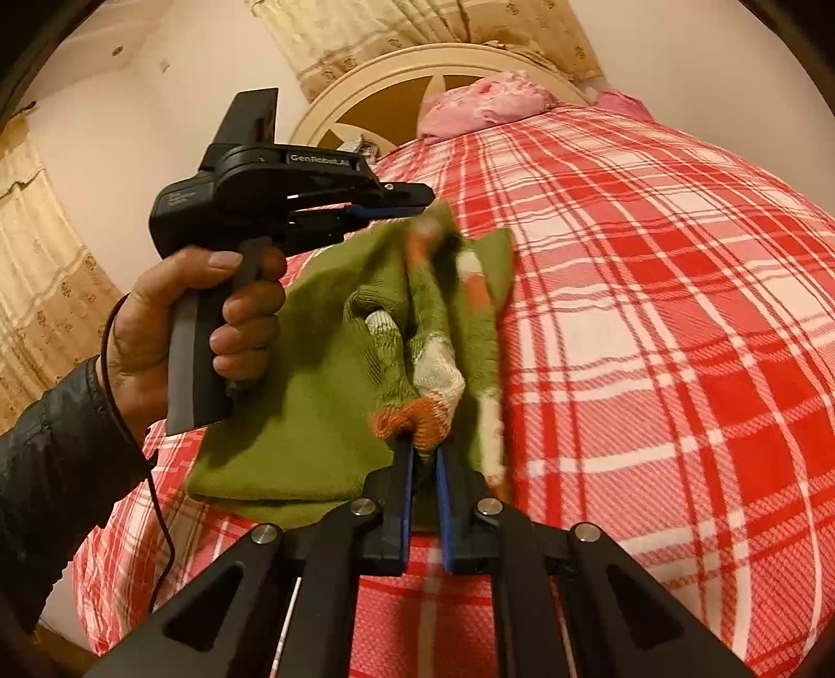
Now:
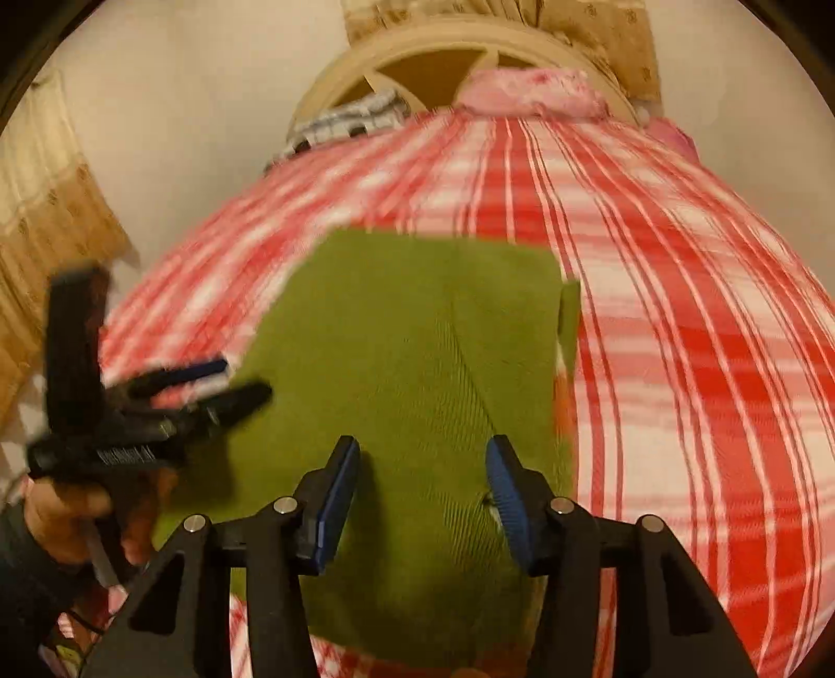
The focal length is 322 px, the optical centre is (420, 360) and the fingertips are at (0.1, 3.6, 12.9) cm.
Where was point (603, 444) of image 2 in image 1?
[542, 333]
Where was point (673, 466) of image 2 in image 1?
[616, 333]
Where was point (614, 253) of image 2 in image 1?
[549, 207]
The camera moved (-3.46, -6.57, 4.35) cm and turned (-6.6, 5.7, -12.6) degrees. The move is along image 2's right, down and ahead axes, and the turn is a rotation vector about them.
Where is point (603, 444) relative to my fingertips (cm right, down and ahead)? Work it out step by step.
In image 1: (542, 333)
Lens distortion: too large to triangulate
Depth by eye ≈ 14.1 cm
Right of the camera ≈ 9.3 cm
Down from the camera ≈ 4.3 cm
Offset = (right, down, depth) − fingertips = (9.3, 4.3, 14.1) − (0.1, 3.6, 12.9) = (9.2, 0.7, 1.2) cm
Would the fingertips close on that exact spot? no
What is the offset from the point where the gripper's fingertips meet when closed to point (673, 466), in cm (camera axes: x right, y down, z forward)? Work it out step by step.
In image 1: (616, 333)
Lens distortion: too large to triangulate
Depth by eye ≈ 12.0 cm
Right of the camera ≈ 13.0 cm
Down from the camera ≈ 5.5 cm
Offset = (right, down, depth) − fingertips = (13.0, 5.5, 12.0) − (0.1, 3.6, 12.9) = (12.9, 1.9, -0.9) cm
Would the fingertips close on that exact spot? no
